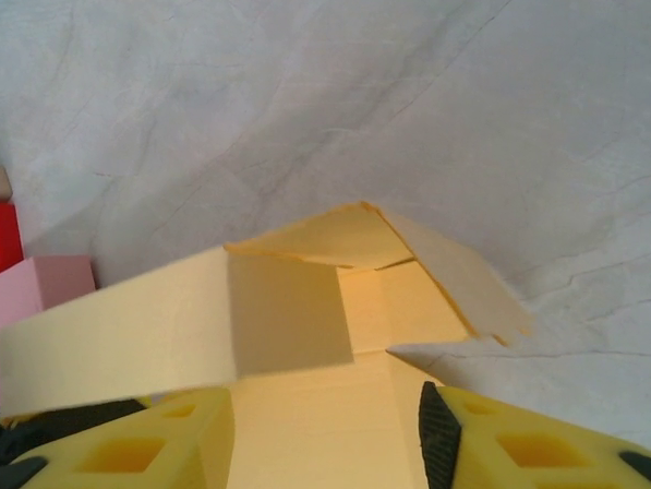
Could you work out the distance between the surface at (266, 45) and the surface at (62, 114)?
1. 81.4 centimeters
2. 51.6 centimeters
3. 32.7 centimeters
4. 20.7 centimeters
4
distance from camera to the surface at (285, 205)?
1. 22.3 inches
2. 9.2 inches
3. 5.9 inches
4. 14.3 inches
2
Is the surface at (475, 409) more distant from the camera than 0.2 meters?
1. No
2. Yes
1
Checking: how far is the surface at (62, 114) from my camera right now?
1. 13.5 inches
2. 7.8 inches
1
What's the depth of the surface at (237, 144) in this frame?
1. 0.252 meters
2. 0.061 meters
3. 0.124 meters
1
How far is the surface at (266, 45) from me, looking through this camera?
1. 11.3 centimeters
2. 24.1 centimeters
2
